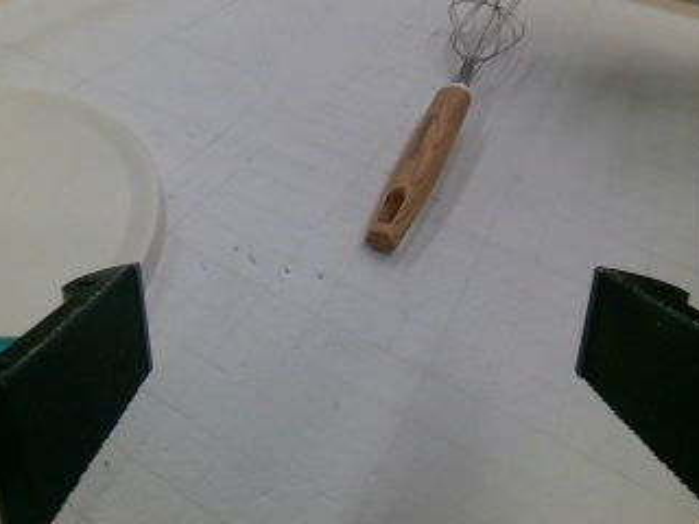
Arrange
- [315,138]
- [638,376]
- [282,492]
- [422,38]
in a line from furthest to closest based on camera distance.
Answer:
1. [422,38]
2. [315,138]
3. [282,492]
4. [638,376]

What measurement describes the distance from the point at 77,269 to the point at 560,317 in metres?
0.199

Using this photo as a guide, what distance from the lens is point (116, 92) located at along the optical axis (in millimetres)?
276

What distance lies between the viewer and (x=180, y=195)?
226 millimetres

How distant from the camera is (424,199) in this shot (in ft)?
0.751

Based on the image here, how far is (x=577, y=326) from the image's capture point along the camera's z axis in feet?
0.678

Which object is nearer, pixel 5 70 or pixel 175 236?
pixel 175 236

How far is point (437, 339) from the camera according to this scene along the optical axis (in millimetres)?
192

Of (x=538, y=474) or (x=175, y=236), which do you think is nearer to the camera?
(x=538, y=474)

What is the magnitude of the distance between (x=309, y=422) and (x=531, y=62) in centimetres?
33.4

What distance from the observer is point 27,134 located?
0.734 feet

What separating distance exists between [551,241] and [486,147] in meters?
0.077

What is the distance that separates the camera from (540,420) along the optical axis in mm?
175

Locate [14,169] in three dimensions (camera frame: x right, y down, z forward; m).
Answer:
(-0.155, -0.043, 0.207)

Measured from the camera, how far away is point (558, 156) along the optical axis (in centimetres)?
29.1

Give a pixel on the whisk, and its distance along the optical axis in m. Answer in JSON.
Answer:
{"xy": [422, 164], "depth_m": 0.234}

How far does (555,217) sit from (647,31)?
30.9 cm

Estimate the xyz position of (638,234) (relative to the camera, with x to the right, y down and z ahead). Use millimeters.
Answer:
(148, -14, 252)
